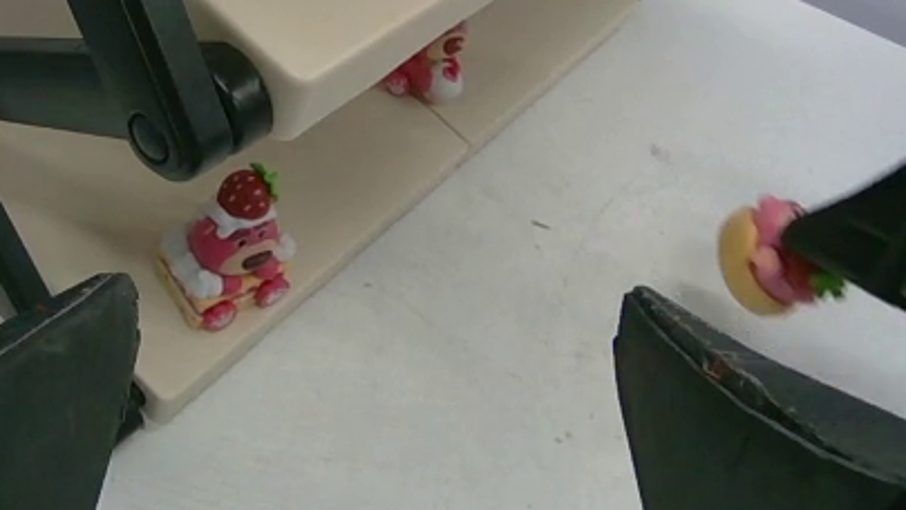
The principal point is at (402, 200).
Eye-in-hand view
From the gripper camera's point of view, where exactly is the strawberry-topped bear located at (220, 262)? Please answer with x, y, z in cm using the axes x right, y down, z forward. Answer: (-7.3, 2.5, 35.5)
